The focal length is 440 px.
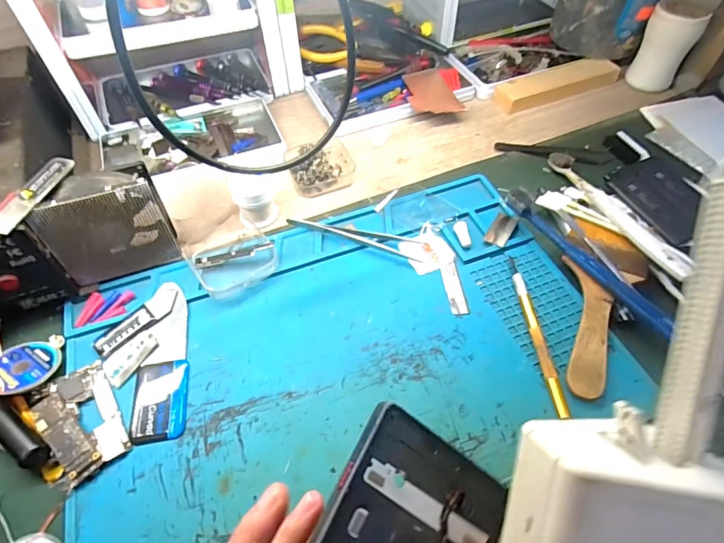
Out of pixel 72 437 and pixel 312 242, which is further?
pixel 312 242

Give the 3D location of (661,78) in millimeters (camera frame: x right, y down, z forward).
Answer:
(355, -229, 520)

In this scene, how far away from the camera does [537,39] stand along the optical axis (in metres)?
0.57

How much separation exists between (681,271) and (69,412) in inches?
16.88

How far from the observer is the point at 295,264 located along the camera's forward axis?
0.37m

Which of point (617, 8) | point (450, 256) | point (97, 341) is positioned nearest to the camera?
point (97, 341)

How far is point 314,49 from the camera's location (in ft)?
1.69

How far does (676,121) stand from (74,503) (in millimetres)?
634

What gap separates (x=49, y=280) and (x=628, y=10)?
0.62m

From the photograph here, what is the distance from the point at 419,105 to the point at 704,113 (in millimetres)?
308

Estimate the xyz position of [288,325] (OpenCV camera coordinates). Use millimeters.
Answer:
(-56, 42, 336)

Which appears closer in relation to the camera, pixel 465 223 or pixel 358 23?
pixel 465 223

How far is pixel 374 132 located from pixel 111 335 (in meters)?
0.31

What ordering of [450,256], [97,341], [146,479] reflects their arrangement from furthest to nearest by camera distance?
[450,256] > [97,341] > [146,479]

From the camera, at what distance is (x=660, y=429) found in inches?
6.33

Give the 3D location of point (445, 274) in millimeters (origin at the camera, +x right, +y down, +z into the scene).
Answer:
(69, 2, 362)

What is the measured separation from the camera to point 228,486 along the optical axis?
0.884 ft

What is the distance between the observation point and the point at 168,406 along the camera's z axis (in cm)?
29.8

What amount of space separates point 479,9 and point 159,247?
0.62 m

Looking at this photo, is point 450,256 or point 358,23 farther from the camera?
point 358,23

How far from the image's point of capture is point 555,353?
0.32 metres

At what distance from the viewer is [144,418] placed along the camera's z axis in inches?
11.51

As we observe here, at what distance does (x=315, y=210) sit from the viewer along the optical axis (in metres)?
0.41
